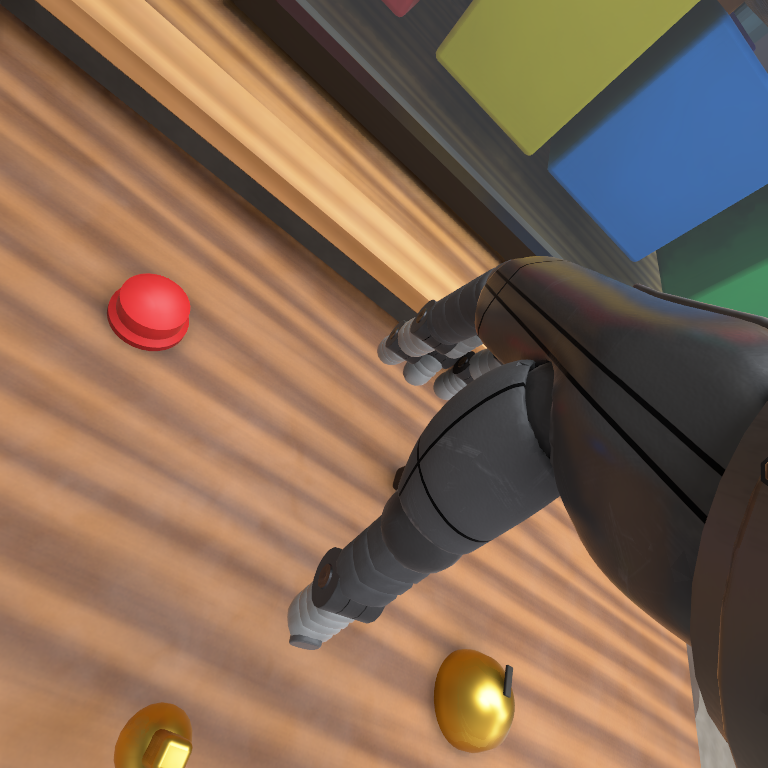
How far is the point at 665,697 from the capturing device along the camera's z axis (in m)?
0.506

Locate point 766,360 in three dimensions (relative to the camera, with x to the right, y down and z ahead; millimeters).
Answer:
(44, -3, 53)

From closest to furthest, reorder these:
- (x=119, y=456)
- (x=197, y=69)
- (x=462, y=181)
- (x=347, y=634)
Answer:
(x=119, y=456) → (x=347, y=634) → (x=197, y=69) → (x=462, y=181)

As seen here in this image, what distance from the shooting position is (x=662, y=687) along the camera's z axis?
20.08 inches

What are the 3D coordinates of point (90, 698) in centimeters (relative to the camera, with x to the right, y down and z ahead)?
(-14.9, 15.9, 23.5)

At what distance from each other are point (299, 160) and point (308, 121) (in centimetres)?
8.5

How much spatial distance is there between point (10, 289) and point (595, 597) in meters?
0.585

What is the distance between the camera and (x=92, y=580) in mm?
254

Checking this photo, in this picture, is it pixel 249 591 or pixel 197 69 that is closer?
pixel 249 591

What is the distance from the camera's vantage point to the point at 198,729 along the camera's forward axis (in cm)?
25.6

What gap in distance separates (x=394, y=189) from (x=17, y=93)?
0.320 m

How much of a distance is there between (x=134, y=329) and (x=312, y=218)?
0.569ft

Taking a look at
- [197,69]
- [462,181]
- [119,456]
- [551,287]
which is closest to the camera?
[551,287]

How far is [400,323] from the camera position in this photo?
0.172 m

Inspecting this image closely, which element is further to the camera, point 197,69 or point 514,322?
point 197,69

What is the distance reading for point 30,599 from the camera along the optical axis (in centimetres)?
23.7

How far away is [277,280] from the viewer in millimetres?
416

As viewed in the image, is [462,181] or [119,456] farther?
[462,181]

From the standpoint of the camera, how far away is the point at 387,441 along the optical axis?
0.418 meters

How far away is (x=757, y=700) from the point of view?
38 mm

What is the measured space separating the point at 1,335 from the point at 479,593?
0.401 meters

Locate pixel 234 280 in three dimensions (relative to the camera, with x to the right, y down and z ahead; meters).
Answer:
(-0.125, -0.087, 0.389)

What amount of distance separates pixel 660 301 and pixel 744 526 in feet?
0.149
